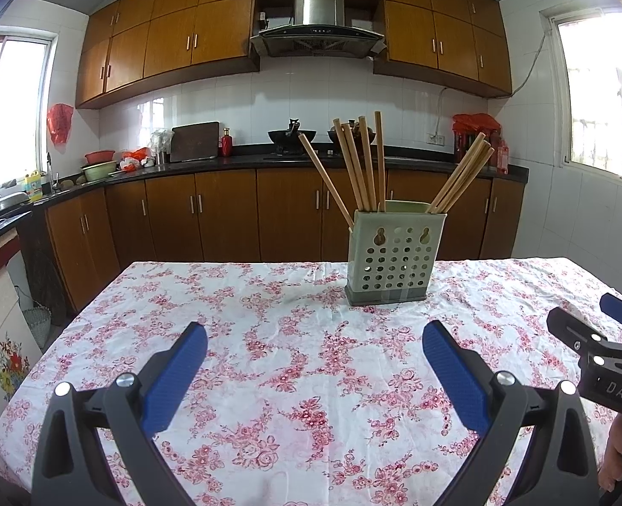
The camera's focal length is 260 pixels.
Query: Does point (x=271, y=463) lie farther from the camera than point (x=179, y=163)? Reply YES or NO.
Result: NO
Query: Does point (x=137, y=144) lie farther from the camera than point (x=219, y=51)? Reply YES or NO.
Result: YES
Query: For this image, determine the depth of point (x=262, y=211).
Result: It's roughly 1.50 m from the lens.
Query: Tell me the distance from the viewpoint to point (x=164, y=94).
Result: 1.66 m.
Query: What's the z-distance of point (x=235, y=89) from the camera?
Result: Around 1.70 m.
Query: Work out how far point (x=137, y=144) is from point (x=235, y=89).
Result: ~1.01 m
